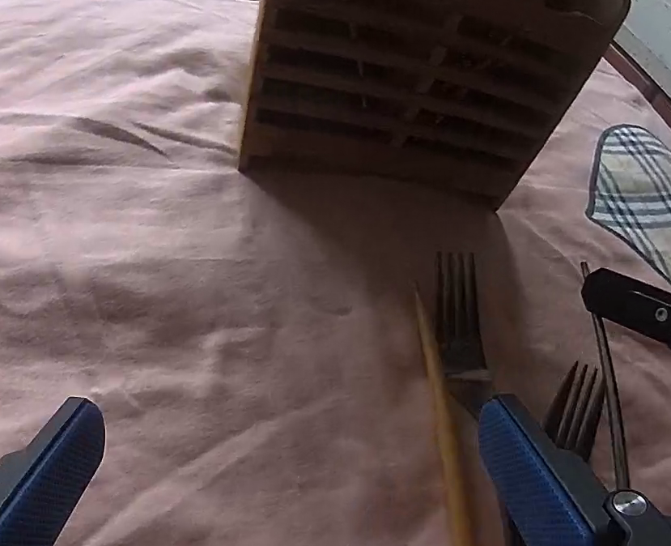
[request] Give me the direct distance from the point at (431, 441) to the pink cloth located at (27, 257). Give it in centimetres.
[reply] 15.9
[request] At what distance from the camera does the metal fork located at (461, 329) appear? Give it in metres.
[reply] 0.199
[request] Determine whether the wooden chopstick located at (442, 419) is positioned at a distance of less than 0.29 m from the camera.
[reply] yes
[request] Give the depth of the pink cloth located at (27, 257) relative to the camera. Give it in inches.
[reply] 6.2
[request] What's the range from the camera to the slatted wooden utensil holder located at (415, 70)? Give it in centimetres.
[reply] 18.7
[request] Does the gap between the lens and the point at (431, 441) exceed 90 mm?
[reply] yes
